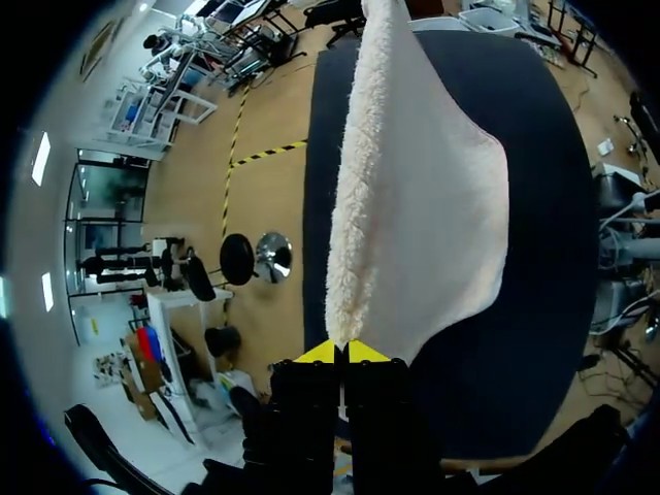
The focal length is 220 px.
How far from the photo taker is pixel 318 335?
18.41 inches

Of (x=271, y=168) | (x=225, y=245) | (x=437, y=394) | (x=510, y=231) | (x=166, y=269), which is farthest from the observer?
(x=166, y=269)

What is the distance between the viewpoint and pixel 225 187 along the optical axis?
5.743 ft

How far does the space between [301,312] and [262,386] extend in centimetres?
93.8

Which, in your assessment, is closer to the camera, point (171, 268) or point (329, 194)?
point (329, 194)

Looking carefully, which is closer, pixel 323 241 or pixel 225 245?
pixel 323 241

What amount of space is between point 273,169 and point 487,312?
61.73 inches

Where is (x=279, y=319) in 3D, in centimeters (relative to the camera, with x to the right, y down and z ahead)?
(-42.1, 45.9, 149.0)

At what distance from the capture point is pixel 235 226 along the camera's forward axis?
5.518 feet

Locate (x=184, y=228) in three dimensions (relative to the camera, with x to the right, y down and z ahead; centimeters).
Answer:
(-187.5, -32.8, 216.3)

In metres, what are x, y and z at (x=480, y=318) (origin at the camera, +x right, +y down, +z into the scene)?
(0.256, 0.114, 0.325)

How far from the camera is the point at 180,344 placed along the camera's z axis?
2.255m

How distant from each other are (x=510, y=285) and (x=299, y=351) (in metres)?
1.410

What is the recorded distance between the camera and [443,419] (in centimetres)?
34.2

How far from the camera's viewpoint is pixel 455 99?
1.052ft

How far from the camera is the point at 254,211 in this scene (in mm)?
1576

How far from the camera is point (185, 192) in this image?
2.156m

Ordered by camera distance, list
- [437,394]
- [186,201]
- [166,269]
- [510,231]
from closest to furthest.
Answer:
[510,231] → [437,394] → [166,269] → [186,201]

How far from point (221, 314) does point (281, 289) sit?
0.867 metres

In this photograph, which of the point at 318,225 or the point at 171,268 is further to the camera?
the point at 171,268

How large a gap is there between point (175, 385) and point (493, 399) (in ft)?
6.253

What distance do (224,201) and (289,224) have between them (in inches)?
32.68

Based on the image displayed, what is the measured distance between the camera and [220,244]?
5.890 ft
